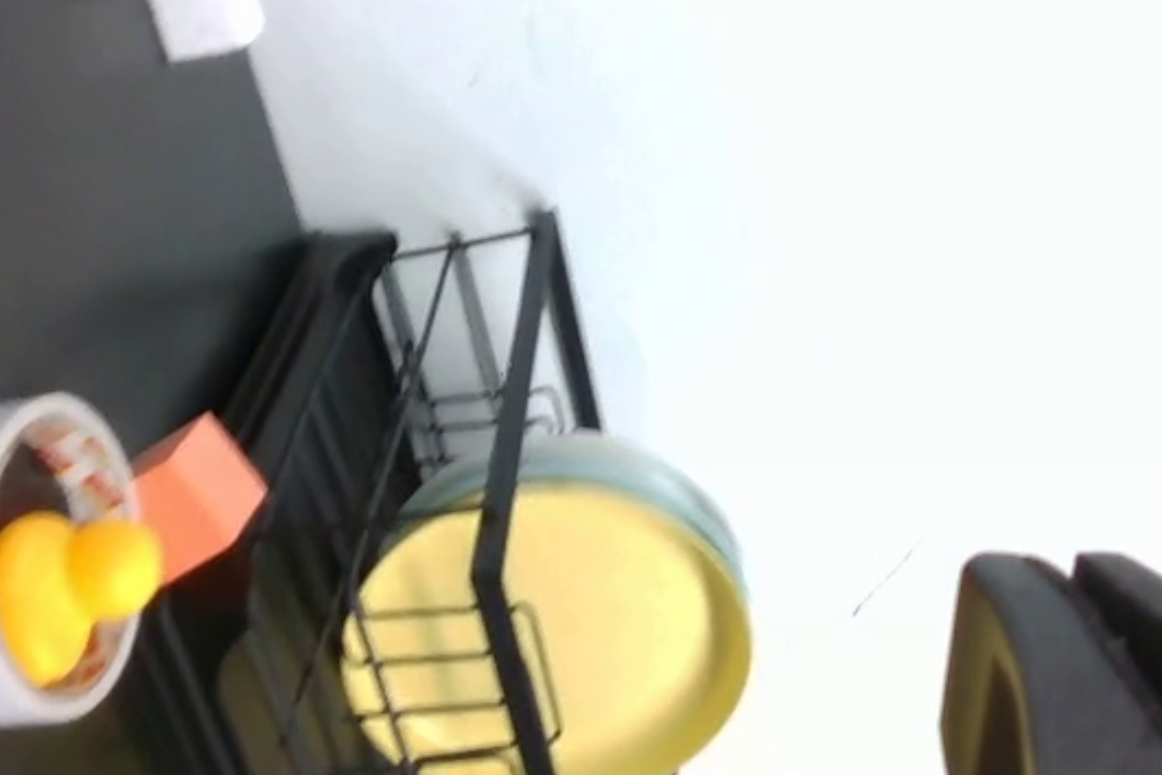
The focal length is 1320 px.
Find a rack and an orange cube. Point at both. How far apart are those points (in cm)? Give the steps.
Rack: at (370, 388), depth ~ 70.7 cm
Orange cube: at (200, 489), depth ~ 44.5 cm
Offset in the image plane ~ 3.0 cm
Depth offset = 70.7 - 44.5 = 26.2 cm
Straight-line distance = sqrt(offset in the image plane**2 + depth offset**2) = sqrt(3.0**2 + 26.2**2) = 26.4 cm
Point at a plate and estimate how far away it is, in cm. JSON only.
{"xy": [624, 576], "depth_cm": 62.6}
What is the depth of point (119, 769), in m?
0.437
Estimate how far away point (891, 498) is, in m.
0.769
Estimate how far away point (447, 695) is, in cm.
63.9
